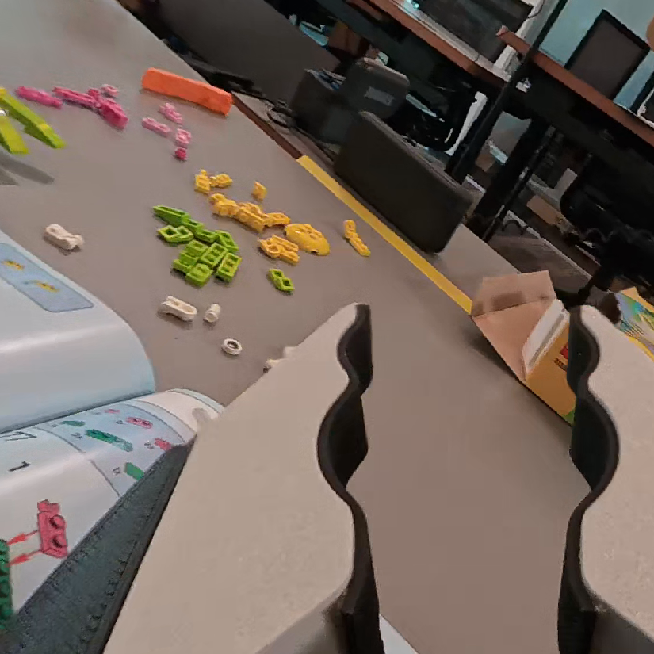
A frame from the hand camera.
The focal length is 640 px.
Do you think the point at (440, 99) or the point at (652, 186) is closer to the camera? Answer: The point at (652, 186).
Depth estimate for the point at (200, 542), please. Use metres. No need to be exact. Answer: Approx. 0.08 m.
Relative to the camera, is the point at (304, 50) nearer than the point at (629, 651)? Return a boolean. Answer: False
